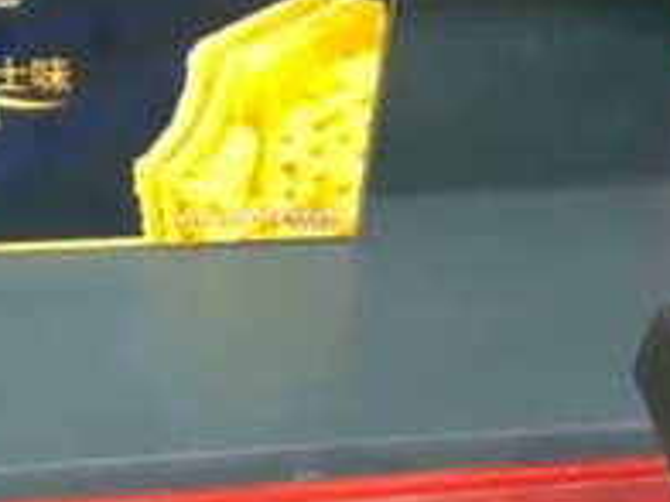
How far into the scene is point (579, 35), counting from the camera (mm)? 517 millimeters
Which one is closer to the lens, point (528, 230) or the navy box at (121, 80), in this image? the navy box at (121, 80)
Work out how far point (569, 70) is from the navy box at (121, 80). [mm] 237 millimeters
From this vantage point, how far off is point (282, 134) (mm)? 326 millimeters
Is point (504, 500) nearer the camera than point (569, 70) is? True or false? true
Point (528, 230) and point (504, 500): distance (mm)? 117 millimeters
What's the depth of point (596, 223) in this frame (mm)? 385 millimeters
Report the depth value at point (381, 363). [mm] 304 millimeters
